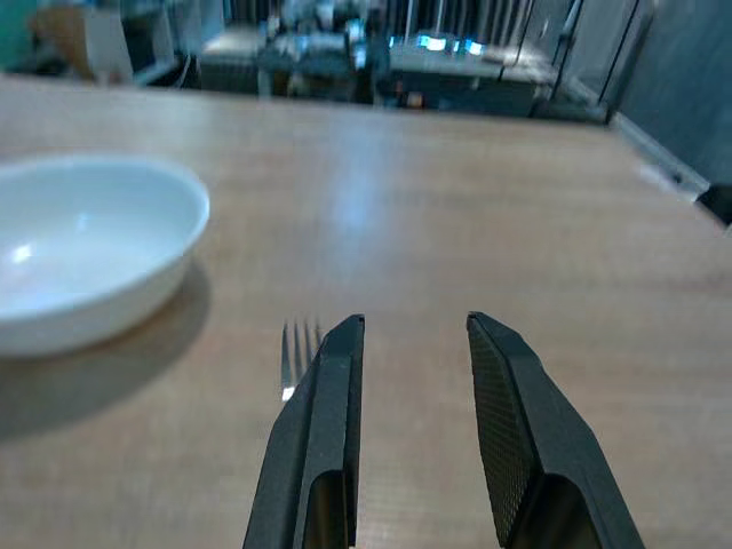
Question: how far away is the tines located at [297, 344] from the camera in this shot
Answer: Its depth is about 22.8 centimetres.

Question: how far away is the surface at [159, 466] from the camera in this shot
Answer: Its depth is about 17.3 centimetres.

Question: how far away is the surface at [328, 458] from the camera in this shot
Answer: Its depth is about 6.6 centimetres.

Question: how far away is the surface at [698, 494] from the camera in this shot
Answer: Its depth is about 18.1 centimetres.

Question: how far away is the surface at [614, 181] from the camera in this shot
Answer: Its depth is about 44.0 centimetres.

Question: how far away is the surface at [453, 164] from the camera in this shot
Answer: Its depth is about 44.3 centimetres.

